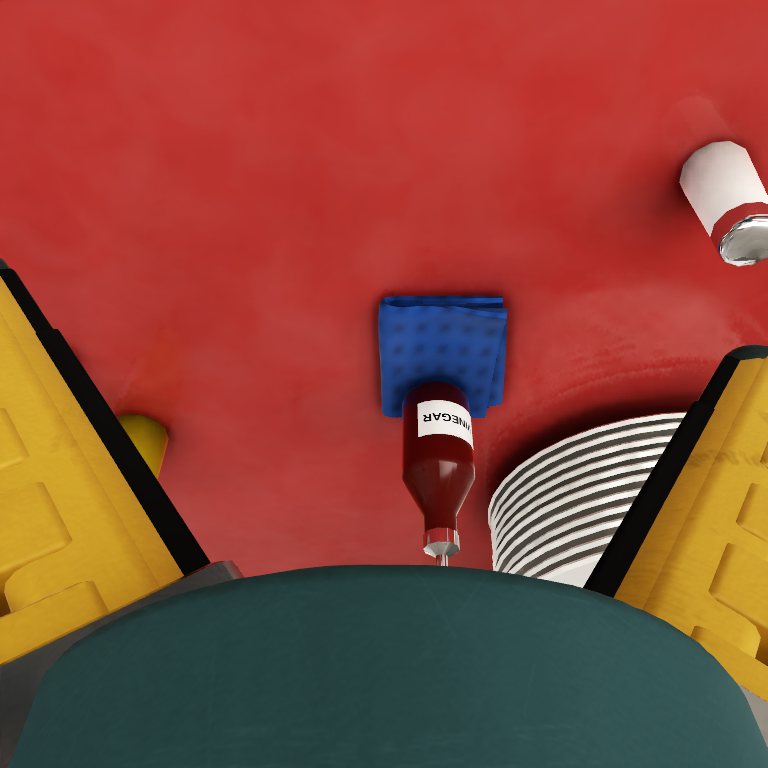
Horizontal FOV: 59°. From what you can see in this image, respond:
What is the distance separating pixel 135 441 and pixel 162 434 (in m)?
0.028

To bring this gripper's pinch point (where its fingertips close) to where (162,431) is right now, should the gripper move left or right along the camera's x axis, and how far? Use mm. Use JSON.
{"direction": "left", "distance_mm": 190}

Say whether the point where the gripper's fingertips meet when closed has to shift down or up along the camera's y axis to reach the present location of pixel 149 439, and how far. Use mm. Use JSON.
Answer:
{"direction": "down", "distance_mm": 49}

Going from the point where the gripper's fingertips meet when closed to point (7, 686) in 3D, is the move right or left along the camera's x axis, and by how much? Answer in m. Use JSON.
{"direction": "left", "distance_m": 0.027}

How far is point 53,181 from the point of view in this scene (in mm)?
405

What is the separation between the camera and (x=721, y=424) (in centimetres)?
9.5

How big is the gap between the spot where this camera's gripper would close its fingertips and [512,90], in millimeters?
293

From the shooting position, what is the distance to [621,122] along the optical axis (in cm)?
37.1

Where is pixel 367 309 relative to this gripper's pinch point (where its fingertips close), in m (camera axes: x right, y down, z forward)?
(-0.011, -0.051, 0.363)

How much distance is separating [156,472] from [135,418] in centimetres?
4.9

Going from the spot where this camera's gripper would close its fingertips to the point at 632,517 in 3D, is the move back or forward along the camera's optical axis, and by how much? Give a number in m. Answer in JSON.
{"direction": "back", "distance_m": 0.038}

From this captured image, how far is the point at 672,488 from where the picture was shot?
86 millimetres

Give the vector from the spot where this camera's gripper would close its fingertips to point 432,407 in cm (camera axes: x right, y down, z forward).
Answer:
(3.6, 1.9, 37.3)

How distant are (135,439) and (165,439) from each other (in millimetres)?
32

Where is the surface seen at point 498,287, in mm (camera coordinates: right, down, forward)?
(78, -66, 464)

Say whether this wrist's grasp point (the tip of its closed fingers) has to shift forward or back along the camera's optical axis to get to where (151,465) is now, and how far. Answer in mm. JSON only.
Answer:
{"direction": "forward", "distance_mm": 444}

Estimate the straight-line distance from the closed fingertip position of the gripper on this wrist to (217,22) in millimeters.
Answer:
290

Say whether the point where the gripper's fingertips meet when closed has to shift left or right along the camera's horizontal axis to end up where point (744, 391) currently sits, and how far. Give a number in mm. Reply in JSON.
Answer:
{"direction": "right", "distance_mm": 55}

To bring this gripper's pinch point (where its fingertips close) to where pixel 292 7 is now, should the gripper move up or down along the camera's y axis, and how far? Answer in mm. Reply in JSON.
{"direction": "up", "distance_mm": 180}

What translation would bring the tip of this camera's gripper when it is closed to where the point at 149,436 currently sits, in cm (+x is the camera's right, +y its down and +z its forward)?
(-19.6, 4.6, 45.4)
